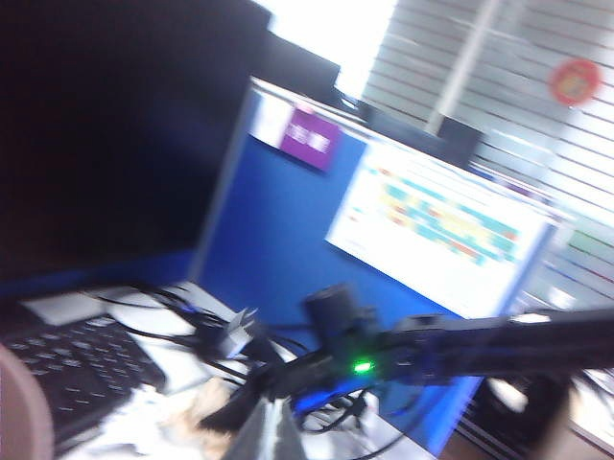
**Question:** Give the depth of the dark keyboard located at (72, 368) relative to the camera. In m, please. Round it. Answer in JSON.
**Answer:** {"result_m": 0.52}

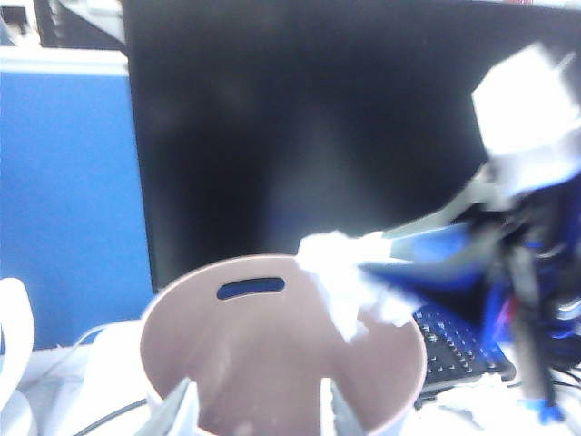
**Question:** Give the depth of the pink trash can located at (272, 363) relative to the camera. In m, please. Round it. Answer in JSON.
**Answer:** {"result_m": 0.40}

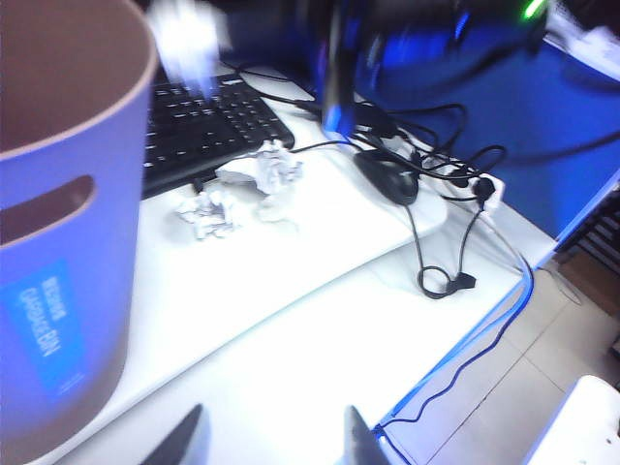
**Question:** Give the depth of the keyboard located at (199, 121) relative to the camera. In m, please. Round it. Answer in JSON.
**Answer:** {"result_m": 0.55}

